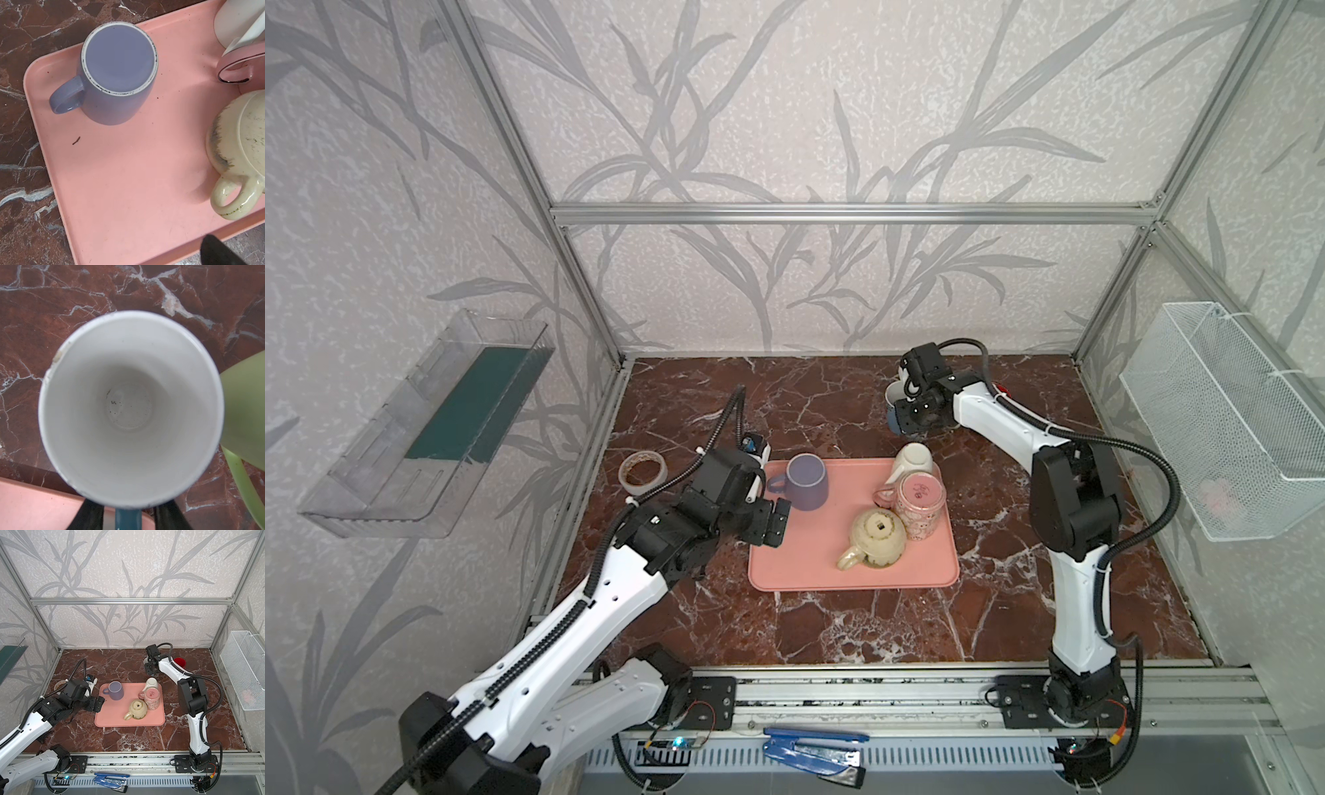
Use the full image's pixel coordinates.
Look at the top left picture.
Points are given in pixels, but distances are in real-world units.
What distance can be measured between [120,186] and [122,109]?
0.093 meters

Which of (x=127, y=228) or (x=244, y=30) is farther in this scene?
(x=244, y=30)

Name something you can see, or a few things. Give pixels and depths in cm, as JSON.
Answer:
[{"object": "purple mug", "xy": [118, 74], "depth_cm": 21.0}]

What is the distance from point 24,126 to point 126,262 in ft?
0.636

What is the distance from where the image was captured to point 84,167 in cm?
27.1

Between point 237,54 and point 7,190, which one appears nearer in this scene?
point 7,190

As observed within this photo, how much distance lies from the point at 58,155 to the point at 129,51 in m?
0.142

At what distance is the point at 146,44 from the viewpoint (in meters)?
0.221

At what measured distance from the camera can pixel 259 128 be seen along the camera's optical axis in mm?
230

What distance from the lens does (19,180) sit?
25.5 cm

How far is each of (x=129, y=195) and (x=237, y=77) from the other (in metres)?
0.197

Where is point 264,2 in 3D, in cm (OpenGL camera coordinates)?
(13.9, 13.3, -26.8)

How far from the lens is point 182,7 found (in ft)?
1.129

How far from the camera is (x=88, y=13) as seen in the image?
31.3 centimetres

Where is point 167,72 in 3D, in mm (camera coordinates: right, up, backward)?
(45, 77, -317)

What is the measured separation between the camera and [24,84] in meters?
0.261

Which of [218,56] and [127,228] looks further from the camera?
[218,56]

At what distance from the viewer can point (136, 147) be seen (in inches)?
11.38
